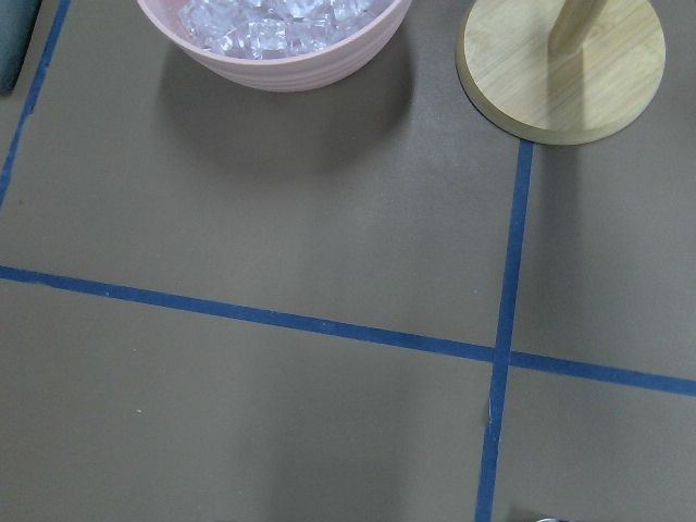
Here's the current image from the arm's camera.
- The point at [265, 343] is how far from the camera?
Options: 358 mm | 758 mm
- 358 mm
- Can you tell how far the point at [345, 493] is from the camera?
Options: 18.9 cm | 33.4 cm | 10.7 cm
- 33.4 cm
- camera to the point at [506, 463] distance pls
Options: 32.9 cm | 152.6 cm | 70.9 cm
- 32.9 cm
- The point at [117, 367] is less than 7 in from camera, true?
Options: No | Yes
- No
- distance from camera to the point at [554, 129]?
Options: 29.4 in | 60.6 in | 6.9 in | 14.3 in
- 14.3 in
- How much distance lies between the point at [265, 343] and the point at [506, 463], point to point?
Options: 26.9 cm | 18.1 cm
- 18.1 cm
